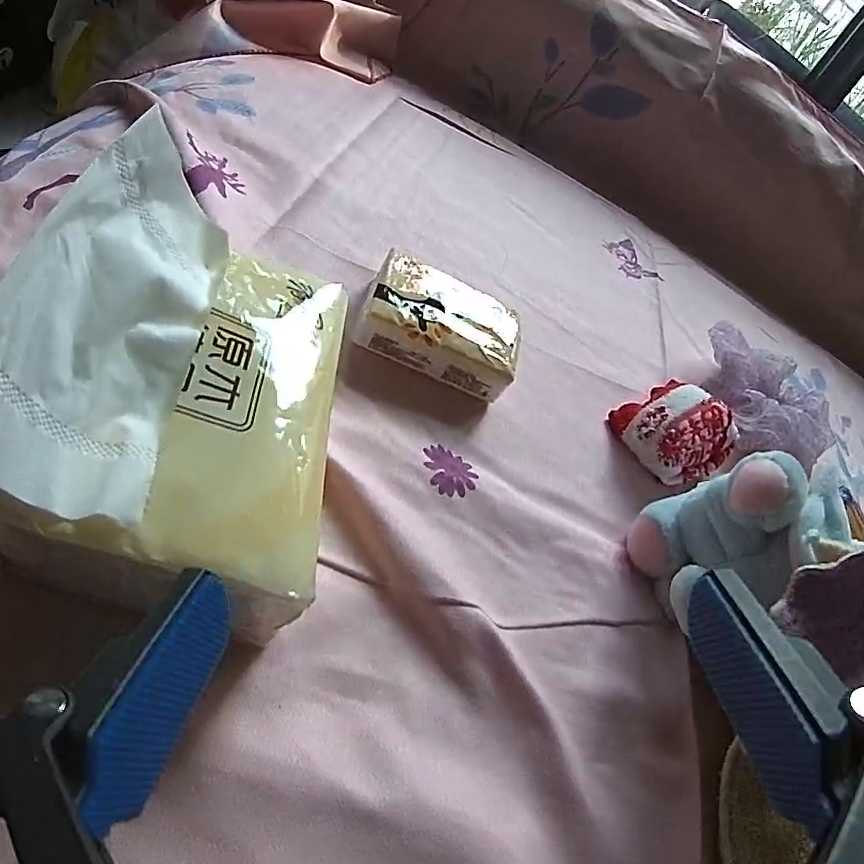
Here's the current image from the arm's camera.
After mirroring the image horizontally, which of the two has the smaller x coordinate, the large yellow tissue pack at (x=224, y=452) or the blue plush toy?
The blue plush toy.
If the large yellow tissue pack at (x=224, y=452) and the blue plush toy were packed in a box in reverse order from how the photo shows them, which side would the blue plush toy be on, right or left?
Left.
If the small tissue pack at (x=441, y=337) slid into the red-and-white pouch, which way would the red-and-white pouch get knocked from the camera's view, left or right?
Right.
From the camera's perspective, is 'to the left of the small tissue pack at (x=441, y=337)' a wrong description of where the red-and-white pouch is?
Yes.
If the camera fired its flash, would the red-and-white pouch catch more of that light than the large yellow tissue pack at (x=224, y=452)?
No.
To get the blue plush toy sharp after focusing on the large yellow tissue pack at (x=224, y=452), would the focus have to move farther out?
Yes.
